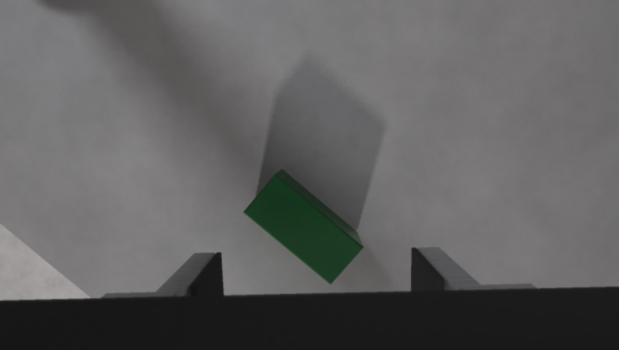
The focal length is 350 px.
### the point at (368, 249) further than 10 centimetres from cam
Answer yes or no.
yes

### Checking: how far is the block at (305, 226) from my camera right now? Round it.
approx. 20 centimetres

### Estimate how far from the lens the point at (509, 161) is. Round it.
approx. 23 centimetres

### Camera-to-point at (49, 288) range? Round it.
approx. 126 centimetres

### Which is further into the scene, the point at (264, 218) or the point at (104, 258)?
the point at (104, 258)

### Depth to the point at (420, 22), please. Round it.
approx. 23 centimetres

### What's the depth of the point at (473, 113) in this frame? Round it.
approx. 23 centimetres

